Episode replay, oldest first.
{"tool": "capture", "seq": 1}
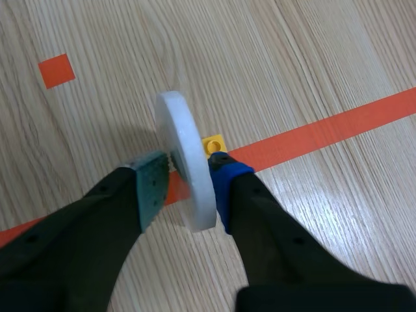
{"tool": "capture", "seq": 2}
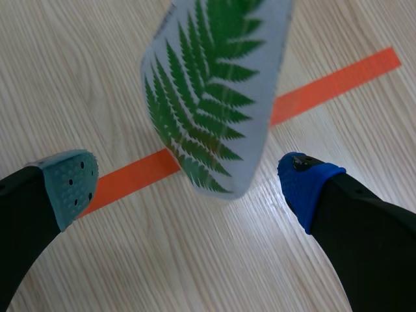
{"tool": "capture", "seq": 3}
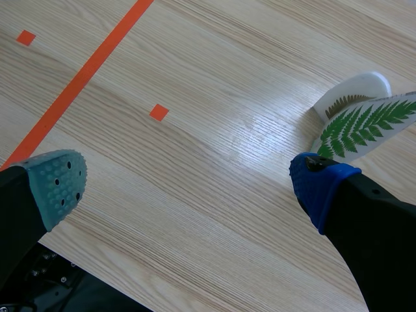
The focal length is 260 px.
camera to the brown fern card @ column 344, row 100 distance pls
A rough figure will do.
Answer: 12 inches
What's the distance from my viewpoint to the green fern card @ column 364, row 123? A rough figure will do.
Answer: 10 inches
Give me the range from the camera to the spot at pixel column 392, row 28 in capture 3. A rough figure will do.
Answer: 16 inches
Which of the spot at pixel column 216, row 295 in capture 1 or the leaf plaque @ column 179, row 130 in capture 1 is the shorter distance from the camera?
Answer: the leaf plaque @ column 179, row 130 in capture 1
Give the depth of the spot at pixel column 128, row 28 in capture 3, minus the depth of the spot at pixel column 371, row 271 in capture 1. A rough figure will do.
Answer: 8 inches
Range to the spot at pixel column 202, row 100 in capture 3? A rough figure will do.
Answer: 14 inches
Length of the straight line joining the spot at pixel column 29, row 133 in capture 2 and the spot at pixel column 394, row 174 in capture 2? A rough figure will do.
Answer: 12 inches
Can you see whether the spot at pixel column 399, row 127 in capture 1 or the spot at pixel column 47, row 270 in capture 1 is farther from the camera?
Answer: the spot at pixel column 399, row 127 in capture 1
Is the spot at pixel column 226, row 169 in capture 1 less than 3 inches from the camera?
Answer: no
